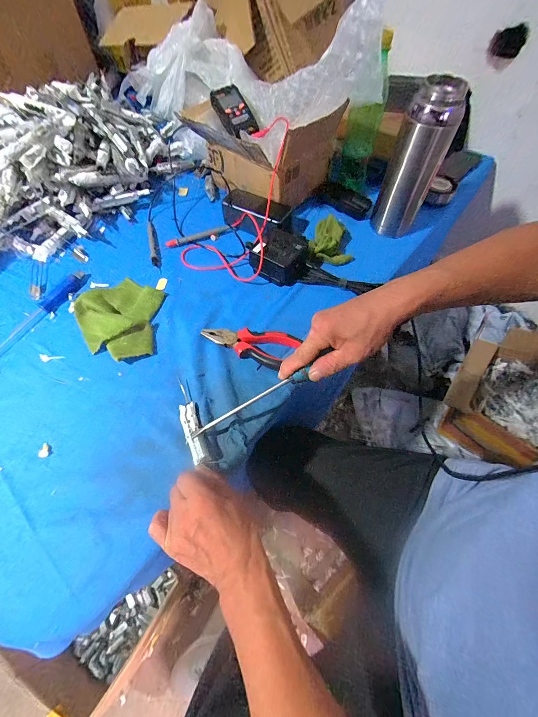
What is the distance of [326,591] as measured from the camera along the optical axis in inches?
19.21

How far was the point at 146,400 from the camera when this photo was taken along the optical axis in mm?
411

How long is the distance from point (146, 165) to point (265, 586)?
0.753 meters

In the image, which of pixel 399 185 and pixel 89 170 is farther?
pixel 89 170

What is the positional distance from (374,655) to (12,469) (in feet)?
1.802

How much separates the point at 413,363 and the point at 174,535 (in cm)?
95.9

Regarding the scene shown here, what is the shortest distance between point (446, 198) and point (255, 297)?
0.445 meters

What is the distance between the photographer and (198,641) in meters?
0.744

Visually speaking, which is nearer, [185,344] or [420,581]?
[420,581]

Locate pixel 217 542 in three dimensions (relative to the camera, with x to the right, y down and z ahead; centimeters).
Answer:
(-5.1, 18.2, 29.5)

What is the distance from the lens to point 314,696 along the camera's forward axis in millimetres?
228

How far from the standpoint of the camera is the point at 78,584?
317mm

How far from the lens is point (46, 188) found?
0.545 metres

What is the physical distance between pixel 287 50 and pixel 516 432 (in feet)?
3.534

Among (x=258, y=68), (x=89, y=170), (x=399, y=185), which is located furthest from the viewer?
(x=258, y=68)

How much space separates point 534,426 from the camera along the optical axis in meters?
0.836

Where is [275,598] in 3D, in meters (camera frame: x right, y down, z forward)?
(0.006, 0.218, 0.271)

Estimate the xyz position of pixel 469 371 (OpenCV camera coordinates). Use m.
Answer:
(0.615, 0.039, 0.917)

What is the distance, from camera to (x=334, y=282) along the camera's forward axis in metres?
0.501

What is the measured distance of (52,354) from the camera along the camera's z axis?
45.1 centimetres

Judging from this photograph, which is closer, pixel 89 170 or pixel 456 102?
pixel 456 102

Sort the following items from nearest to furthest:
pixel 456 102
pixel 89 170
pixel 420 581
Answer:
1. pixel 420 581
2. pixel 456 102
3. pixel 89 170

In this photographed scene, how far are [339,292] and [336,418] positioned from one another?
2.054 feet
